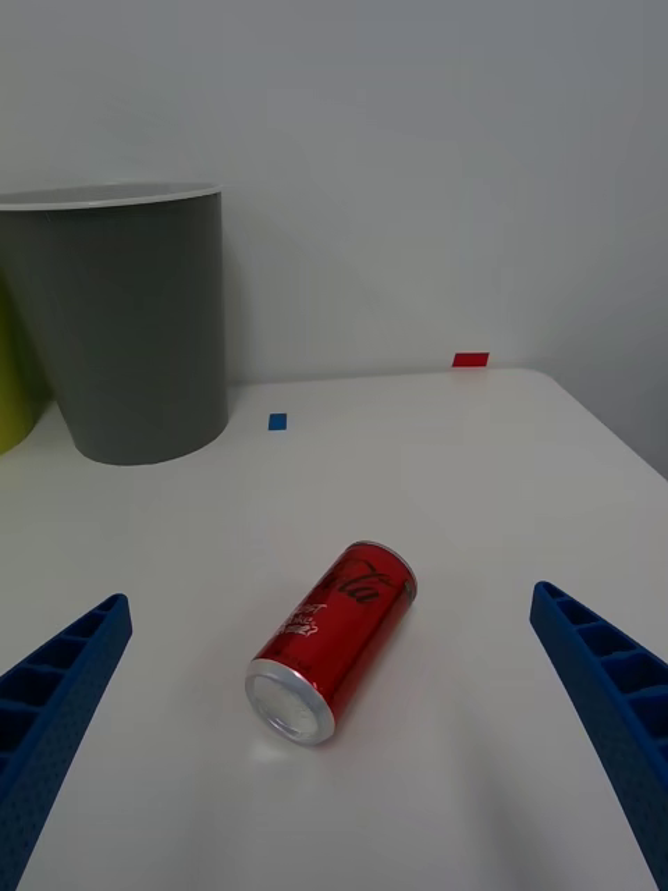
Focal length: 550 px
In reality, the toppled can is 4.7 centimetres wide.
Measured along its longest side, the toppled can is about 11.5 centimetres.
